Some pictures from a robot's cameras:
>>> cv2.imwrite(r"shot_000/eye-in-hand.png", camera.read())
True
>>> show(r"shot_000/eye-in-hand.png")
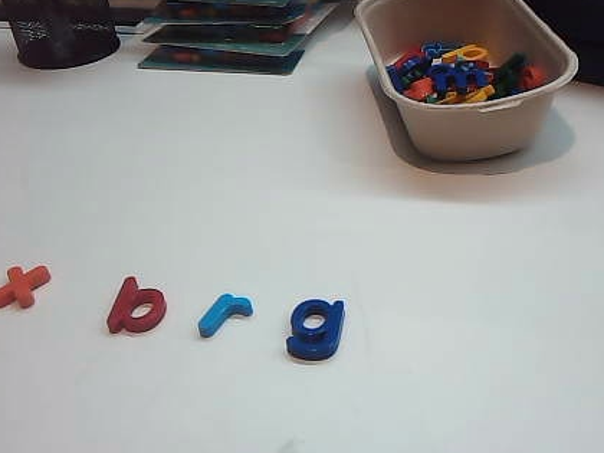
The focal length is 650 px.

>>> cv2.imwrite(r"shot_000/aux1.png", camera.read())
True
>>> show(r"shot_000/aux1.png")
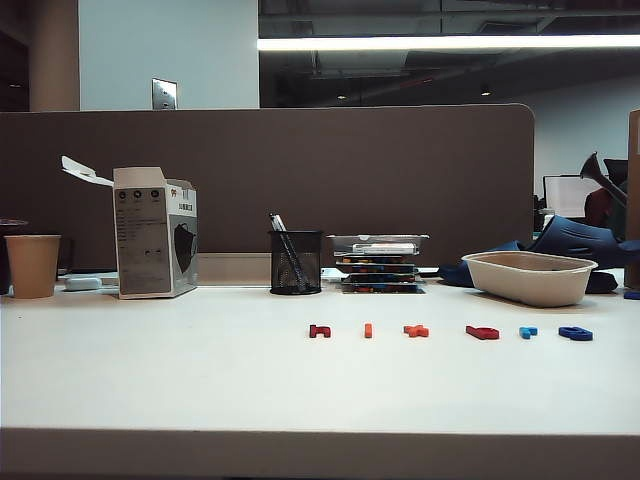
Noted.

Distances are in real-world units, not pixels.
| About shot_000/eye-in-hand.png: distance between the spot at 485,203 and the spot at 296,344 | 14.6 cm. |
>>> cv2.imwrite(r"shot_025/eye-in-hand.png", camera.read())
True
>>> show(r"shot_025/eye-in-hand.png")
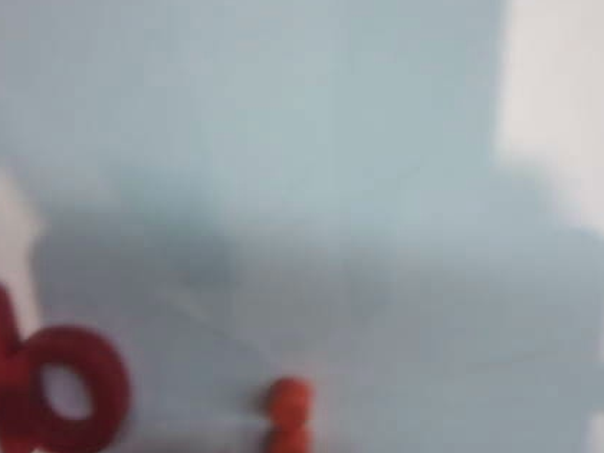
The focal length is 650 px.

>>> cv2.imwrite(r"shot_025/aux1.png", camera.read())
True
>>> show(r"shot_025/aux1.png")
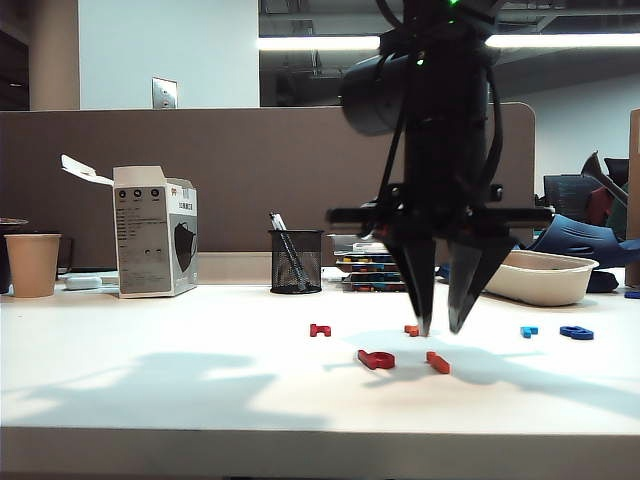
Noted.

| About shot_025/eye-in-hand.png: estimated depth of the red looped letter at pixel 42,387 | 12.0 cm. |
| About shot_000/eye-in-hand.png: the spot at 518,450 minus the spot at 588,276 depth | -7.1 cm. |
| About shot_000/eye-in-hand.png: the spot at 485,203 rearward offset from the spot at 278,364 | 8.3 cm. |
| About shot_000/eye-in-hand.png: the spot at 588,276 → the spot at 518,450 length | 10.9 cm. |
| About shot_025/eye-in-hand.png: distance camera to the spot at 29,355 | 11.8 cm. |
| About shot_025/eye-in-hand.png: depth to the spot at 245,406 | 12.1 cm. |
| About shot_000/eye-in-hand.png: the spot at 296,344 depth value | 27.9 cm. |
